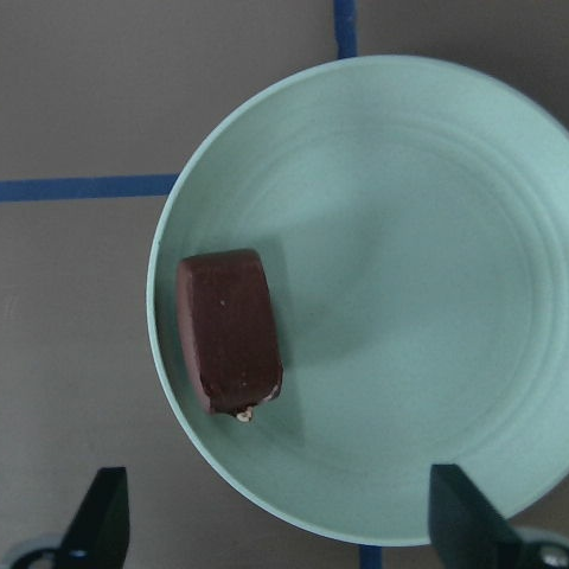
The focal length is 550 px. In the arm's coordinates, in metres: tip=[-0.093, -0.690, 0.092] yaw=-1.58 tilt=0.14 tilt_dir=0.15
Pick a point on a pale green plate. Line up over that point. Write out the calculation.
Pale green plate: pixel (419, 295)
Going straight down, the gripper lands at: (266, 424)
Error right in the picture: about 0.070 m
Error up in the picture: about 0.055 m
Picture right, in the arm's axes = (cos(yaw), sin(yaw)) = (cos(-1.58), sin(-1.58)) = (-0.009, -1.000)
Picture up, in the arm's axes = (-sin(yaw), cos(yaw)) = (1.000, -0.009)
Move = error right * picture right + error up * picture up = 0.070 * (-0.009, -1.000) + 0.055 * (1.000, -0.009) = (0.054, -0.070) m
Target = tip + move = (-0.093, -0.690) + (0.054, -0.070) = (-0.039, -0.760) m
Length of the move = sqrt(0.054^2 + (-0.070)^2) = 0.088 m
Lined up before the move (within 0.02 m)? 0.088 >= 0.02, so no
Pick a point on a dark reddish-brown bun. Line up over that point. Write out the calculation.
Dark reddish-brown bun: pixel (227, 333)
Going straight down, the gripper lands at: (266, 424)
Error right in the picture: about -0.015 m
Error up in the picture: about 0.041 m
Picture right, in the arm's axes = (cos(yaw), sin(yaw)) = (cos(-1.58), sin(-1.58)) = (-0.009, -1.000)
Picture up, in the arm's axes = (-sin(yaw), cos(yaw)) = (1.000, -0.009)
Move = error right * picture right + error up * picture up = -0.015 * (-0.009, -1.000) + 0.041 * (1.000, -0.009) = (0.041, 0.015) m
Target = tip + move = (-0.093, -0.690) + (0.041, 0.015) = (-0.052, -0.675) m
Length of the move = sqrt(0.041^2 + 0.015^2) = 0.044 m
Lined up before the move (within 0.02 m)? 0.044 >= 0.02, so no
